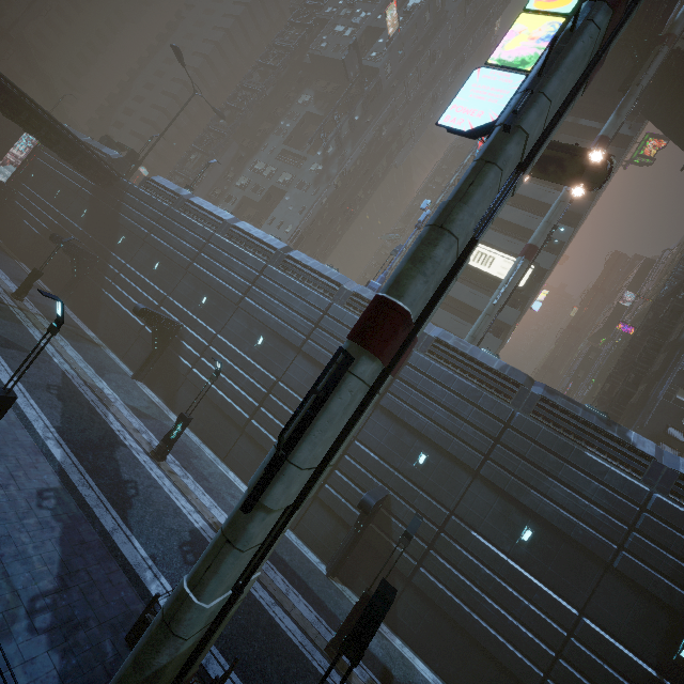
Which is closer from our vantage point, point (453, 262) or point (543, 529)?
point (453, 262)

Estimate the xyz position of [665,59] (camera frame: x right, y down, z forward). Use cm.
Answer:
(2263, -1979, 2394)

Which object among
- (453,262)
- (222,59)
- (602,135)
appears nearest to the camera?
(453,262)

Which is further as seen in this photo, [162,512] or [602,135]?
[602,135]

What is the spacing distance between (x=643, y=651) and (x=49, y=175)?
56590 mm

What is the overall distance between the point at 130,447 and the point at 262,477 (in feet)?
44.2

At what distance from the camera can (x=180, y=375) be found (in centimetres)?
2372

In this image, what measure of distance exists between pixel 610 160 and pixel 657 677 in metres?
20.6

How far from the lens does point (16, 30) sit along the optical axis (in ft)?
170

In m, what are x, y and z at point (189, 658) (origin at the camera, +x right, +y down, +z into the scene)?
(-3.02, 6.29, 6.79)

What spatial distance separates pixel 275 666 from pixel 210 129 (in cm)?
5816

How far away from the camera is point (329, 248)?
167ft

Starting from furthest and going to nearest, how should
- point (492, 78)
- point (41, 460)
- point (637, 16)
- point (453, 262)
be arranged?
point (637, 16) > point (41, 460) > point (492, 78) > point (453, 262)

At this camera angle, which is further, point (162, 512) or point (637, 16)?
point (637, 16)

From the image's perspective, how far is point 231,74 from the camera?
208 ft

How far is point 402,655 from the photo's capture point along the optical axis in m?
14.8

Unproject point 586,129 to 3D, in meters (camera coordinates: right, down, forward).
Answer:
(23.54, -20.45, 32.97)

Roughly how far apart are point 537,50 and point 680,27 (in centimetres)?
2764

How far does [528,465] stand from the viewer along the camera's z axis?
1616 cm

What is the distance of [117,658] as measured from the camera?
8039 mm

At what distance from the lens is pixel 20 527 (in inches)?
372

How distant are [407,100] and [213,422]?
170ft

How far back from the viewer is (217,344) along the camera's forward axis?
76.4 ft
